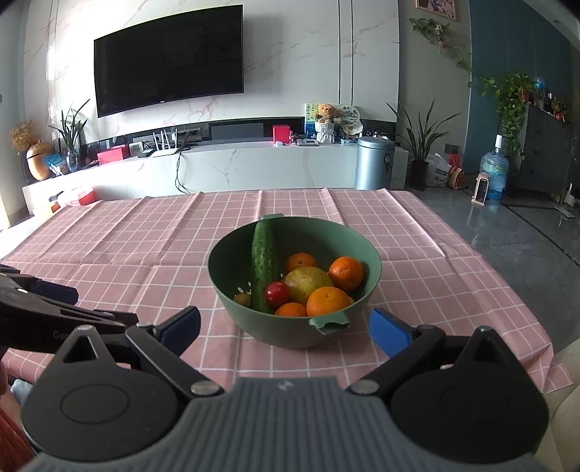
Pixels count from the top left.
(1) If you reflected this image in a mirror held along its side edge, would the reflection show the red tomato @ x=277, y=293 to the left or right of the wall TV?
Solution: Left.
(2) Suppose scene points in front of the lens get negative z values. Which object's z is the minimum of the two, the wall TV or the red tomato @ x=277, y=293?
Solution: The wall TV.
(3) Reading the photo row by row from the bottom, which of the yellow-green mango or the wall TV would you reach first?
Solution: The yellow-green mango.
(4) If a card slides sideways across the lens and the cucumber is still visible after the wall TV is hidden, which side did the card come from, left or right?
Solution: Left.
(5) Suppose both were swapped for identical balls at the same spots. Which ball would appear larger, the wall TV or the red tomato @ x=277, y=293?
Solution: The red tomato.
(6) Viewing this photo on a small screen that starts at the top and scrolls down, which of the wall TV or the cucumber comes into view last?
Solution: The cucumber.
